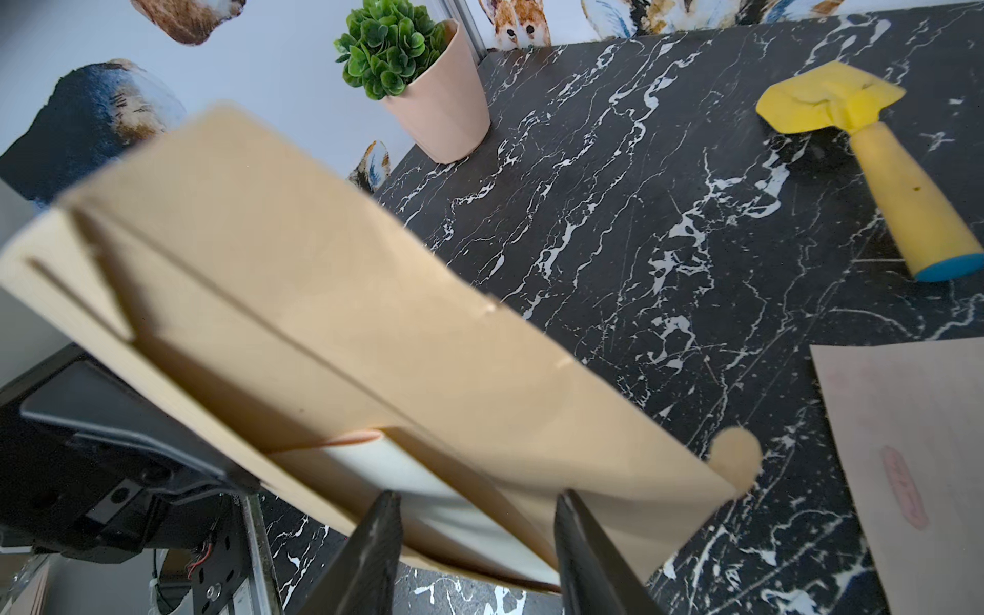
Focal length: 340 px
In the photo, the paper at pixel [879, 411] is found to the right of the gripper.
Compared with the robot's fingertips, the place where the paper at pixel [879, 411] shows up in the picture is higher.
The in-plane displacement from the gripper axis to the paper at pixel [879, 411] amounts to 21.3 cm to the right and 3.8 cm down.
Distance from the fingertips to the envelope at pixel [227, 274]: 8.0 cm.
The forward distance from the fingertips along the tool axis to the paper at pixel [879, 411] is 8.1 cm.
